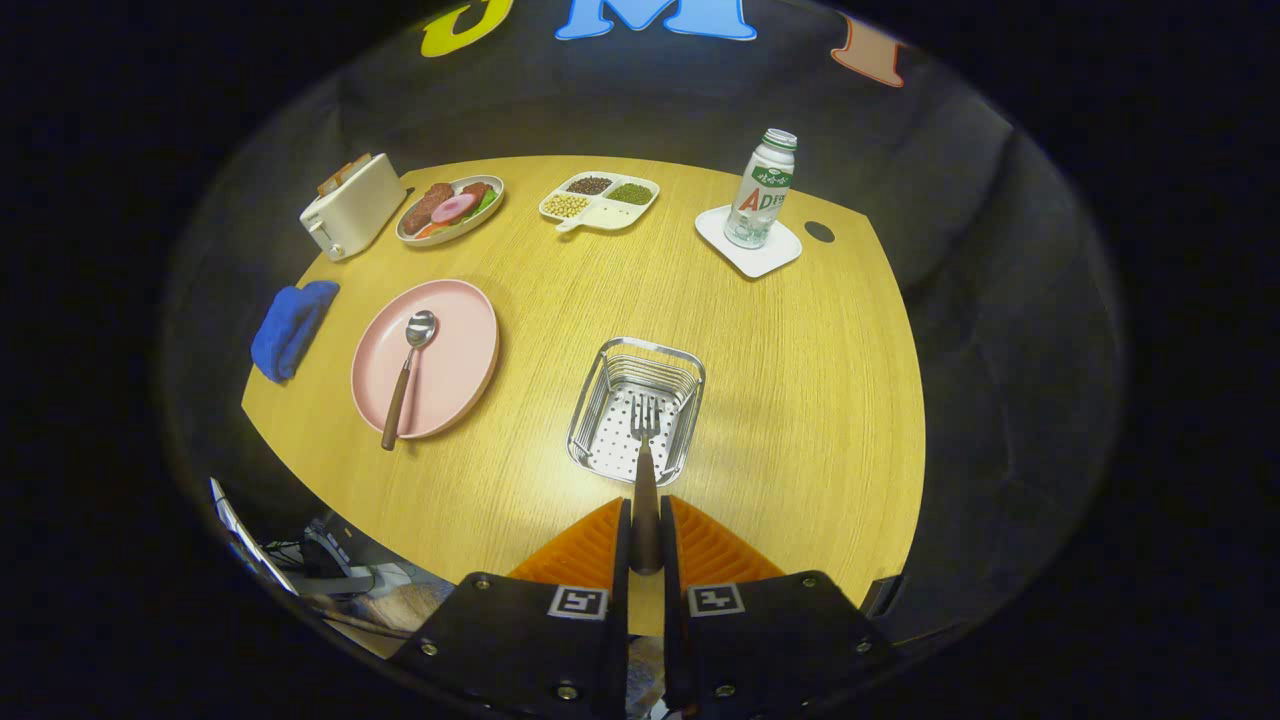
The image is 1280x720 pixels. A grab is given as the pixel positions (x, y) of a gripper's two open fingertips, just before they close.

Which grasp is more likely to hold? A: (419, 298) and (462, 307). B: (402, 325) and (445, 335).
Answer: B

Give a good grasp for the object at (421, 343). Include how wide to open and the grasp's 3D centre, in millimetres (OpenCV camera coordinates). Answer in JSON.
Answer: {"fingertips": [[400, 348], [443, 309]], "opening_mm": 80, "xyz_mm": [-284, -64, 336]}

